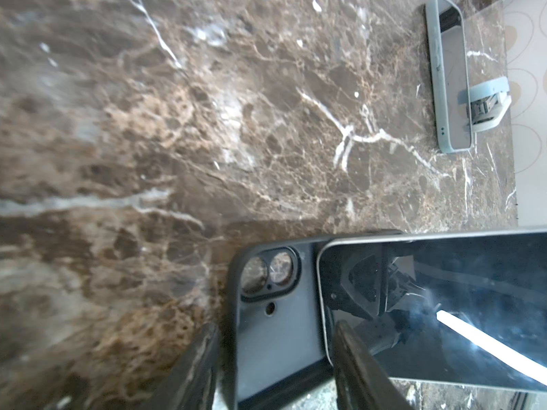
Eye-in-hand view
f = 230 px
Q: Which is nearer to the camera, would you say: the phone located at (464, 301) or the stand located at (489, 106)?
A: It's the phone.
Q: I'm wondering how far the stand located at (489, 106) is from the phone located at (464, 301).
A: They're about 11.4 inches apart.
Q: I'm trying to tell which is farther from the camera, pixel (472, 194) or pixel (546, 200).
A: pixel (546, 200)
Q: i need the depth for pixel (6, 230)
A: 2.6 inches or so.
